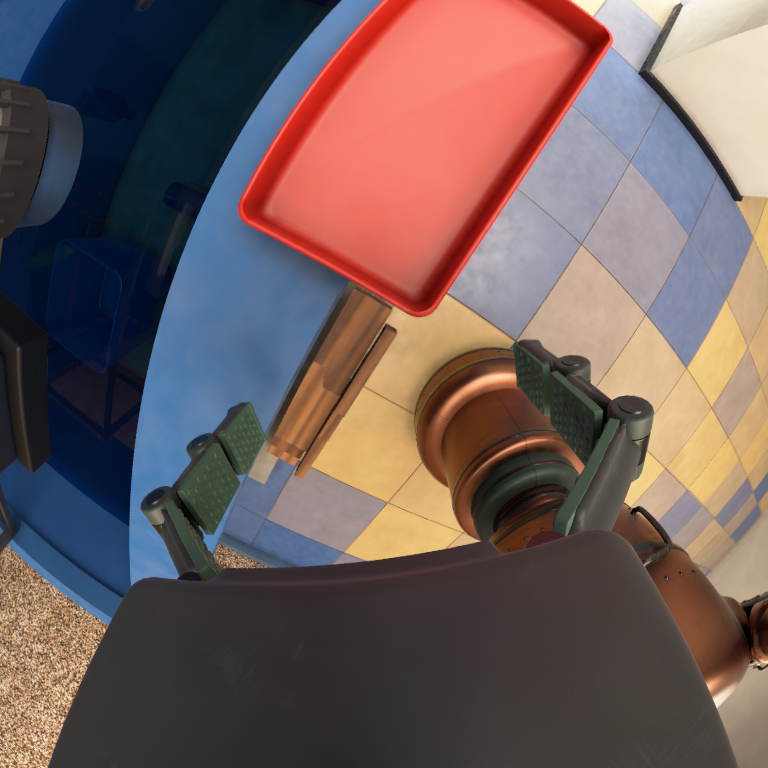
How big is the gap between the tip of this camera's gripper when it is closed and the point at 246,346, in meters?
0.092

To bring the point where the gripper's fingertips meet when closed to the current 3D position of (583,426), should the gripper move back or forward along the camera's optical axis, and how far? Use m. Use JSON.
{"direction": "back", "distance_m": 0.070}

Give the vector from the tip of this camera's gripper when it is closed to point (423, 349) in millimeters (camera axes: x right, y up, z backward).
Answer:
(132, 119, -946)

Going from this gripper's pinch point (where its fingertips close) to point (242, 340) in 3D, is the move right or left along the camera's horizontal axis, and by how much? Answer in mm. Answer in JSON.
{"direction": "left", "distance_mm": 86}

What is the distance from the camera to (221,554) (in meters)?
1.427

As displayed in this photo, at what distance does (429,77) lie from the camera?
0.129 meters

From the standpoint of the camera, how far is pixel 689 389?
45.95 inches

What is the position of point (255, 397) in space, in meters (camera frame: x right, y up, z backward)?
(-0.084, -0.009, -0.211)

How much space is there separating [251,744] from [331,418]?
883 millimetres

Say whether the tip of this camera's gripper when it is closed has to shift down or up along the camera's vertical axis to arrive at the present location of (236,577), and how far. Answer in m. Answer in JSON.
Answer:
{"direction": "down", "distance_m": 0.031}

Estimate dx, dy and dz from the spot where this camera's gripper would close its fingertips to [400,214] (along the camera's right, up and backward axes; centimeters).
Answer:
(1.0, 9.4, 0.8)

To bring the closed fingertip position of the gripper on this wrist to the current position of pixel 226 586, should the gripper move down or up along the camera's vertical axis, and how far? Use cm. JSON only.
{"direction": "down", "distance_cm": 2.9}

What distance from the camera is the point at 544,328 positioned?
3.538 feet

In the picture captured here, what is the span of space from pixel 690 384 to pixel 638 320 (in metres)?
0.545

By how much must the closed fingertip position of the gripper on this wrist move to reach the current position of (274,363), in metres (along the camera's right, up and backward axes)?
(-0.066, 0.018, -0.031)

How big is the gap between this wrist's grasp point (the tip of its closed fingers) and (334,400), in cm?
78.7

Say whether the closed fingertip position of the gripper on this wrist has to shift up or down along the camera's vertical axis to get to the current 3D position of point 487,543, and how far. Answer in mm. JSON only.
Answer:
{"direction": "down", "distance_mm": 21}

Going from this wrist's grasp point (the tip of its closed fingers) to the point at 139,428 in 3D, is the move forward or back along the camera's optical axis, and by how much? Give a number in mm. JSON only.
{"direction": "forward", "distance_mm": 54}

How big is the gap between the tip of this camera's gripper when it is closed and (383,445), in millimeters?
1124

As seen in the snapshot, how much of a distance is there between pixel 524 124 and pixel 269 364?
0.208m
